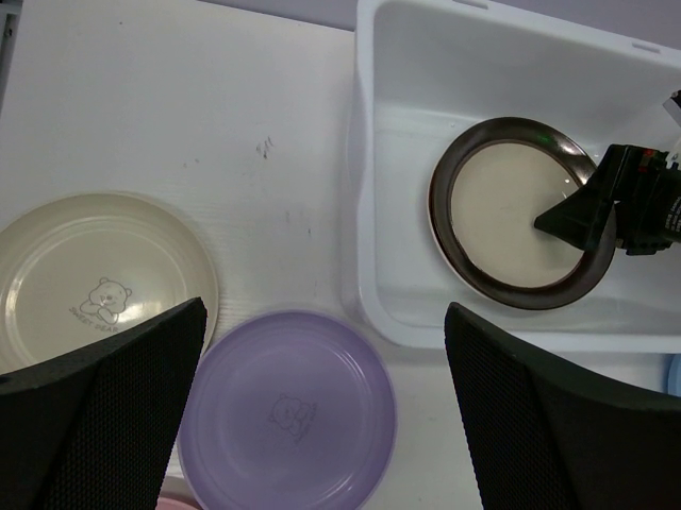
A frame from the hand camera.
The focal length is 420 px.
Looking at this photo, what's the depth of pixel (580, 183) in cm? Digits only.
50
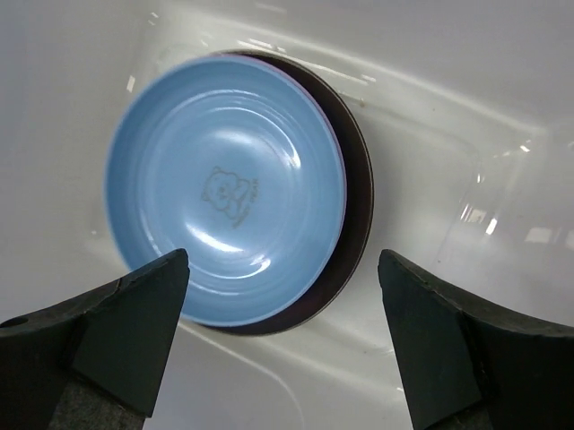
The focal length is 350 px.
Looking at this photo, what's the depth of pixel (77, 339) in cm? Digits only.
8
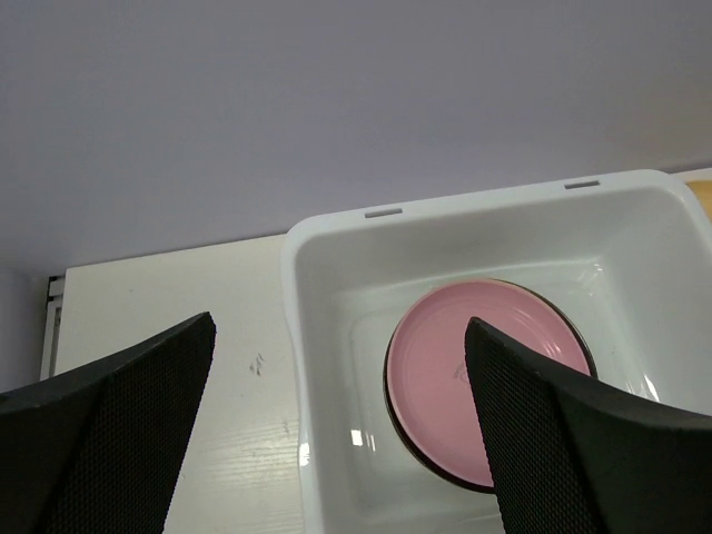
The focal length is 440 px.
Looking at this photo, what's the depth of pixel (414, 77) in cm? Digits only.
39
